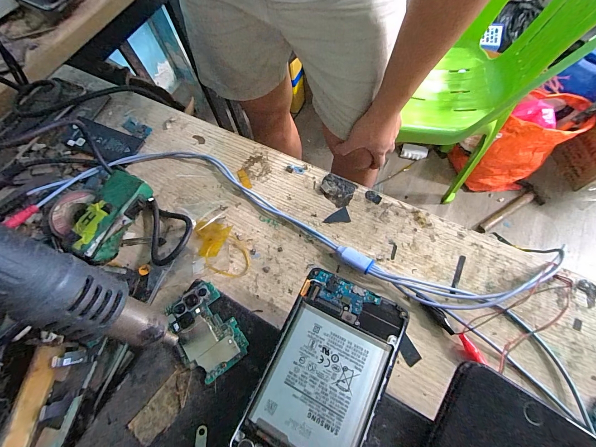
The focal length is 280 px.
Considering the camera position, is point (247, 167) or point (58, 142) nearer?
point (247, 167)

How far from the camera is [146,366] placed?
20.9cm

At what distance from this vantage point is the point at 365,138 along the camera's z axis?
0.521 metres

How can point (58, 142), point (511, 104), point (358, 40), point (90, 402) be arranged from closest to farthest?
point (90, 402) < point (58, 142) < point (358, 40) < point (511, 104)

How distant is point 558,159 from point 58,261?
148.9 centimetres

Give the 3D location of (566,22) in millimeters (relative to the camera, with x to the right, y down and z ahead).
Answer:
(588, -440, 615)

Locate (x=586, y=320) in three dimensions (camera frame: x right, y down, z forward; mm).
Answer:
(222, 74, 217)

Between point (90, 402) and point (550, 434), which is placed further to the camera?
point (90, 402)

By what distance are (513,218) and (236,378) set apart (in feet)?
3.865

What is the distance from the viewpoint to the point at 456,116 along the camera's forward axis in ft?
2.501

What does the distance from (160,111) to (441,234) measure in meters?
0.346

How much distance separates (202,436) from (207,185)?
0.705ft

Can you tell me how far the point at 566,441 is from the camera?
149 millimetres

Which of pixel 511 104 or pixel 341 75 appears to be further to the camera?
pixel 511 104

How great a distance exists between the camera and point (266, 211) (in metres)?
0.280

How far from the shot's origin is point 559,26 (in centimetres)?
62.8

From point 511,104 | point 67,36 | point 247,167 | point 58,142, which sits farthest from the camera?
point 511,104

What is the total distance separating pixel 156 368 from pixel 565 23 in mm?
973

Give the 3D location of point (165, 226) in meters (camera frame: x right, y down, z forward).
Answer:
(-0.133, 0.003, 0.281)

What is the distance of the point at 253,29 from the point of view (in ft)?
1.589

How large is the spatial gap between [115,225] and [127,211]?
0.016 meters

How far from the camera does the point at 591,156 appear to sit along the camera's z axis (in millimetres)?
970

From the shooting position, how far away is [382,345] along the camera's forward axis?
180 millimetres
